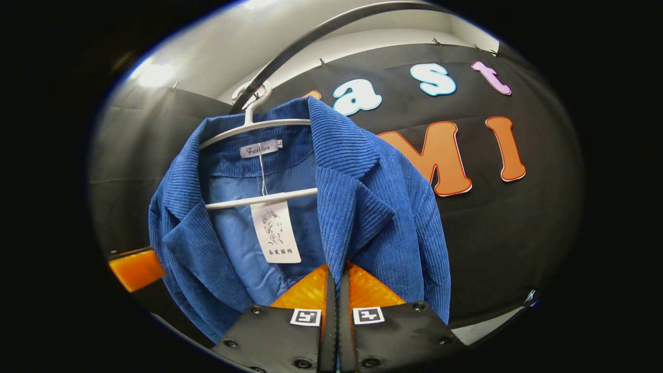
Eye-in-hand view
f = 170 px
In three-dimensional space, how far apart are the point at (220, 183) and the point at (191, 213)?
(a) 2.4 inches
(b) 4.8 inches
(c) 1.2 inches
a
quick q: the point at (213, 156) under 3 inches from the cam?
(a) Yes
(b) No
b
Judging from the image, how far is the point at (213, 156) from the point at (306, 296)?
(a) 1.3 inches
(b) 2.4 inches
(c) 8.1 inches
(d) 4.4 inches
c
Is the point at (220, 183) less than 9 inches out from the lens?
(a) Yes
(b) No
a
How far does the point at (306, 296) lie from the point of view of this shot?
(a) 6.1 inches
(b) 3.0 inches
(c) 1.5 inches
b
